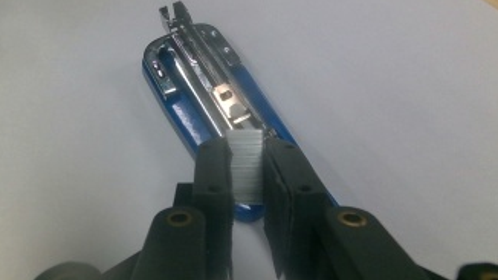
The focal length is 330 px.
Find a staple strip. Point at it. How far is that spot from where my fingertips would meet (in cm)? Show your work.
Where the fingertips would meet: pixel (241, 164), depth ≈ 11.2 cm
Staple strip: pixel (243, 162), depth ≈ 9.7 cm
Forward = object depth - fingertip depth = 9.7 - 11.2 = -1.5 cm
Right of the fingertips ≈ 0.0 cm
Down from the fingertips ≈ -0.1 cm
Distance = √(forward² + right² + down²) = √((-1.5)² + 0.0² + (-0.1)²) = 1.5 cm
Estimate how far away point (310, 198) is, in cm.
7.4
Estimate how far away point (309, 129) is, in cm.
19.5
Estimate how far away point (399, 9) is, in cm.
23.6
